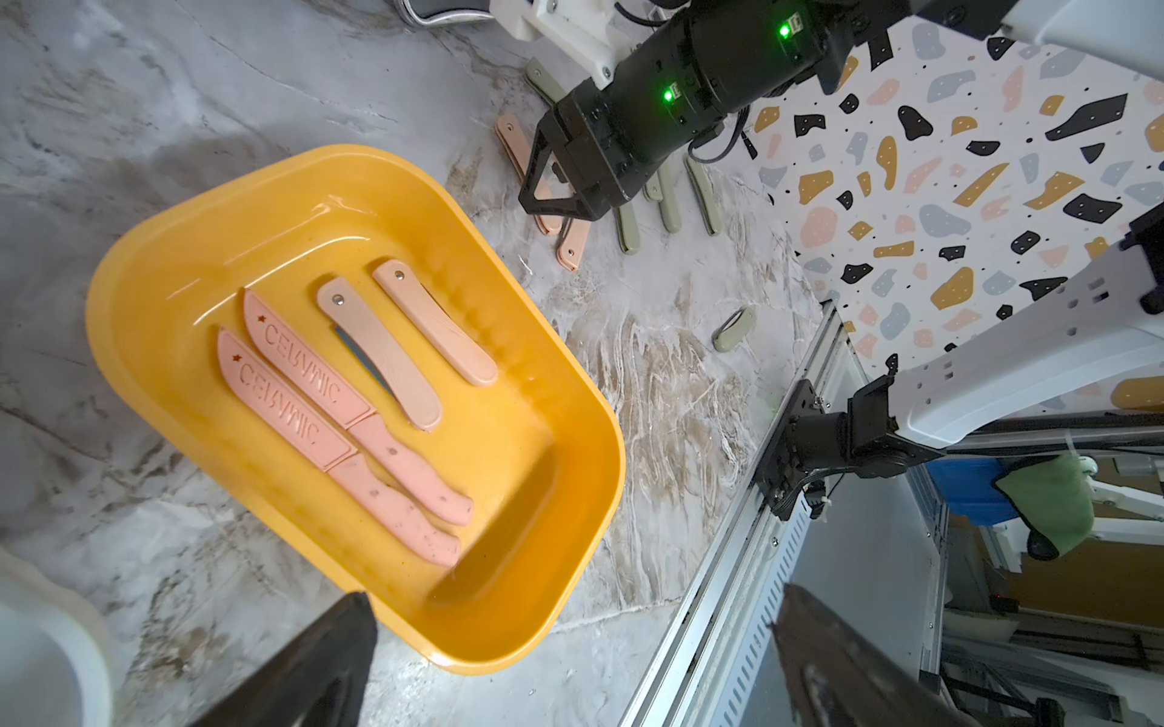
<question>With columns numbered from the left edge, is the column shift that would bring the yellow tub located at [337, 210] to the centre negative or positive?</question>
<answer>positive</answer>
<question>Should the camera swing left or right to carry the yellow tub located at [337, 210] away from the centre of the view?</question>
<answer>right</answer>
